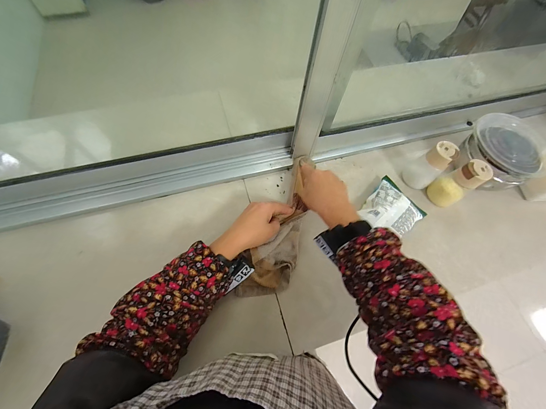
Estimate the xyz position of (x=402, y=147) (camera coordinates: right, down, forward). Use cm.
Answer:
(33.0, -14.6, 59.1)

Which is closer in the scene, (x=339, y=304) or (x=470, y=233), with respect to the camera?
(x=339, y=304)

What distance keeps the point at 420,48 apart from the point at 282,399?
1512 mm

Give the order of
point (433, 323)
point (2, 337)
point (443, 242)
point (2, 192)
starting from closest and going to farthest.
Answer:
1. point (433, 323)
2. point (2, 337)
3. point (2, 192)
4. point (443, 242)

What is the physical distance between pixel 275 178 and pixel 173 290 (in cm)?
30.6

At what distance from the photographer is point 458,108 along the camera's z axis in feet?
1.765

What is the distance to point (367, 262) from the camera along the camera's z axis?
0.300 metres

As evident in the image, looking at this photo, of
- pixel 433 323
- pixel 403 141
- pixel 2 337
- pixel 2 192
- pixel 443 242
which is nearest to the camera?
pixel 433 323

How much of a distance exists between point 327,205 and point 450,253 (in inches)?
13.07

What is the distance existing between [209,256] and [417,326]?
10.48 inches

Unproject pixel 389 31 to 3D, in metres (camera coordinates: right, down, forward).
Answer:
(0.566, -0.841, 1.131)

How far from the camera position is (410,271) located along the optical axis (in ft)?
0.926

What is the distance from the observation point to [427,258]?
48.5cm

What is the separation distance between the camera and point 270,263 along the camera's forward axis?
44.0 centimetres

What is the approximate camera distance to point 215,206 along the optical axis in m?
0.488

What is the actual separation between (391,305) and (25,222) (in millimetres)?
638

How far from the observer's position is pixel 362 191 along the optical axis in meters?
0.520

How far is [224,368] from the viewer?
9.38 inches

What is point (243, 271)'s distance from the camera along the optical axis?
15.26 inches

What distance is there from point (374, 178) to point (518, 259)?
33.9 centimetres

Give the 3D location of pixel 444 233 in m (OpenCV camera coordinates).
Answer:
(0.378, 0.064, 0.513)

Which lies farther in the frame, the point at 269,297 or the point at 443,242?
the point at 443,242
